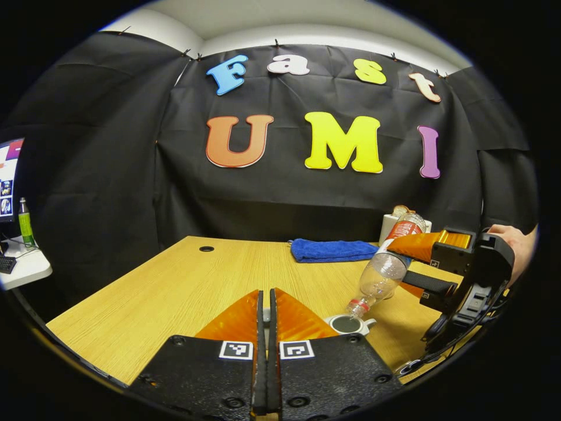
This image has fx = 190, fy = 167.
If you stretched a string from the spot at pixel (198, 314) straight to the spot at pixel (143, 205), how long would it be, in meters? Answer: 0.71 meters
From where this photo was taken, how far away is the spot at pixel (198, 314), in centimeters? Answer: 26 centimeters
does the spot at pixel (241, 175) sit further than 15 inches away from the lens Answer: Yes
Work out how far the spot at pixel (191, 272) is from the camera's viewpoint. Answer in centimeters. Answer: 42 centimeters
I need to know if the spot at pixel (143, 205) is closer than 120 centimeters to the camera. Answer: Yes
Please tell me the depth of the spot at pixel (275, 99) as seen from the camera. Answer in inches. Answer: 30 inches
